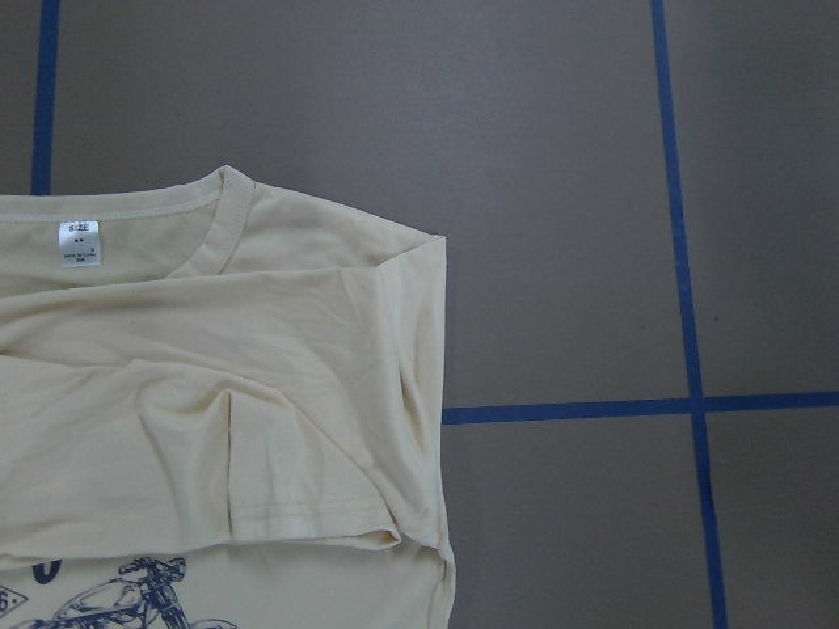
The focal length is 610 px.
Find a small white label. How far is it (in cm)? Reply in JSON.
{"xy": [80, 235], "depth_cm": 34.6}
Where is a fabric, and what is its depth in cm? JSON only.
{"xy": [223, 389], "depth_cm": 34.8}
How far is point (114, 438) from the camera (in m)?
0.333
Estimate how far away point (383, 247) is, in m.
0.377
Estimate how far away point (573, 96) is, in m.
0.415
